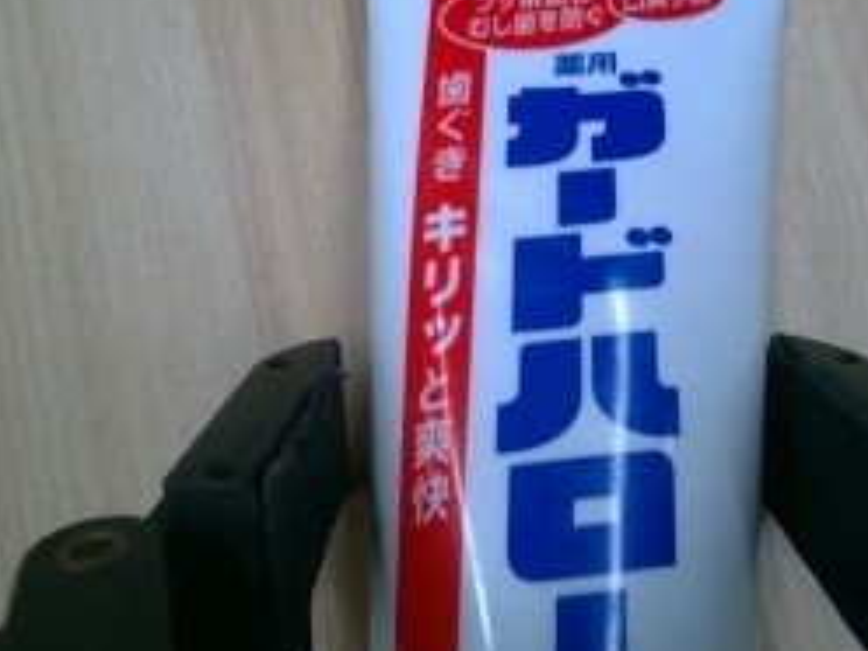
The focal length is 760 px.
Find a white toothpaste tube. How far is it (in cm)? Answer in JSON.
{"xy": [575, 64], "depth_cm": 9.6}
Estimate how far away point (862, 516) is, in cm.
7.4
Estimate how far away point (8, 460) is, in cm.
10.8
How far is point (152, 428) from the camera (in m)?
0.109
